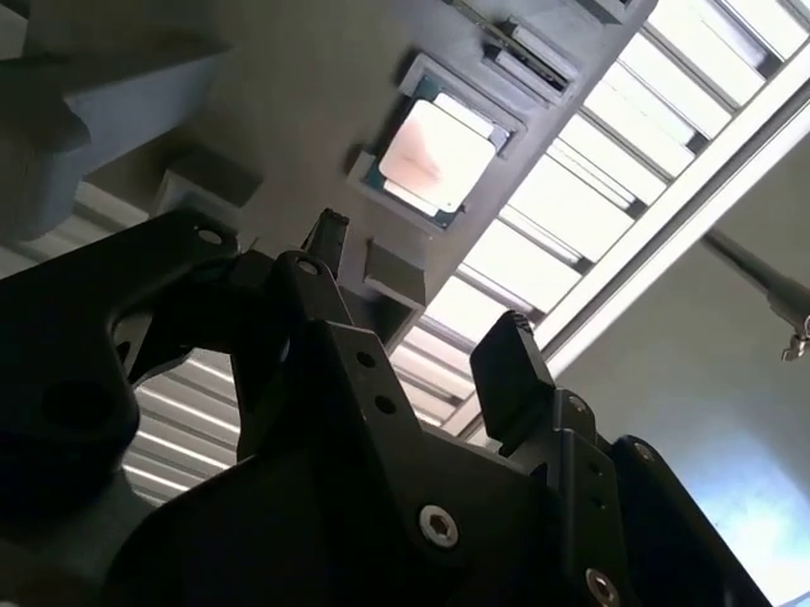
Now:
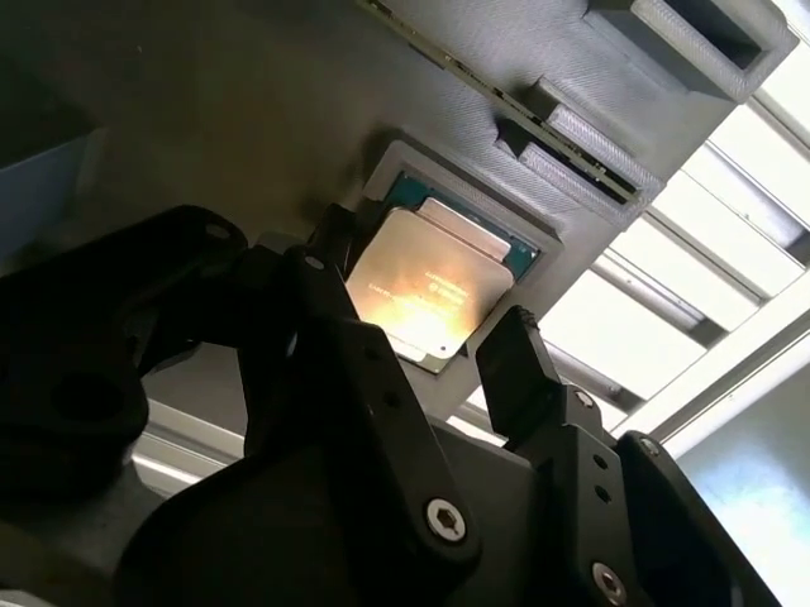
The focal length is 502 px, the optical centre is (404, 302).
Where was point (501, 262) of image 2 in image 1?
[487, 139]
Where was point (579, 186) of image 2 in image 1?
[533, 79]
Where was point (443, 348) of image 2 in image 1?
[449, 204]
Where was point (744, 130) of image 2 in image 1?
[645, 54]
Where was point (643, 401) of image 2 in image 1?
[592, 264]
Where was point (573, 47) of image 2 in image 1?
out of view
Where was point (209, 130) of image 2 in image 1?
[301, 50]
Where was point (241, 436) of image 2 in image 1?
hidden
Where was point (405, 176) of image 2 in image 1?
[426, 78]
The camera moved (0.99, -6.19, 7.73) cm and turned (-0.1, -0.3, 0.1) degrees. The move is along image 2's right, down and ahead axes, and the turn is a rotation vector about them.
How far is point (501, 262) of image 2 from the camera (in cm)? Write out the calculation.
In image 1: (487, 139)
Lens distortion: small
With the camera's turn undone = (487, 139) rotated by (0.1, 0.3, -0.1) degrees = (489, 138)
Parallax in y = 138 - 262 = -124 px
Pixels from centre = 138 - 302 = -164 px
Depth = (focal length × move down - pixels from centre × move ahead) / parallax = (502 × (-6.19) - (-164) × 7.73) / (-124) = (-3107.38 - (-1267.72)) / (-124) = -1839.66 / (-124) = 14.8 cm
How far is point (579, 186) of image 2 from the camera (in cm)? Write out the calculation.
In image 1: (533, 79)
Lens distortion: small
With the camera's turn undone = (533, 79) rotated by (0.1, 0.3, -0.1) degrees = (536, 77)
Parallax in y = 77 - 186 = -109 px
Pixels from centre = 77 - 302 = -225 px
Depth = (focal length × move down - pixels from centre × move ahead) / parallax = (502 × (-6.19) - (-225) × 7.73) / (-109) = (-3107.38 - (-1739.25)) / (-109) = -1368.13 / (-109) = 12.6 cm
